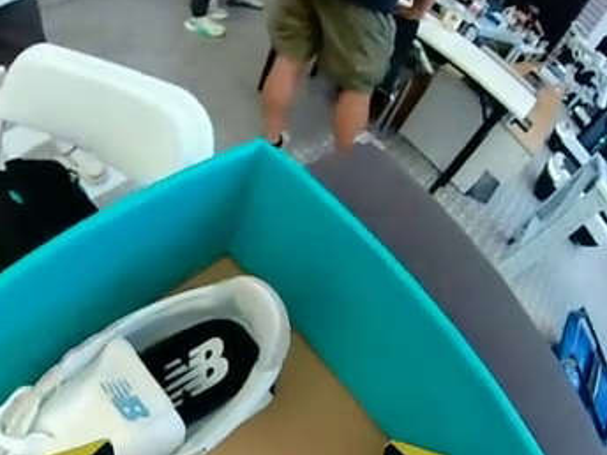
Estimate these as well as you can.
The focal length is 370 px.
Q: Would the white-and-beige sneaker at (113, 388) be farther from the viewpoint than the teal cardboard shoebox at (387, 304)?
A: no
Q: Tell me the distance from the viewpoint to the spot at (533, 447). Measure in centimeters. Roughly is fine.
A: Close to 18 cm.
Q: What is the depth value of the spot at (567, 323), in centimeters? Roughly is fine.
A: 156 cm from the camera.
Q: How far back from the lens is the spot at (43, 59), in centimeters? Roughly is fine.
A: It's roughly 43 cm from the lens.
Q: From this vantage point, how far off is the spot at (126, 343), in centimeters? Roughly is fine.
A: It's 16 cm away.
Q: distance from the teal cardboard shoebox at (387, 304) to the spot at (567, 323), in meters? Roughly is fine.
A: Somewhere around 1.94 m.
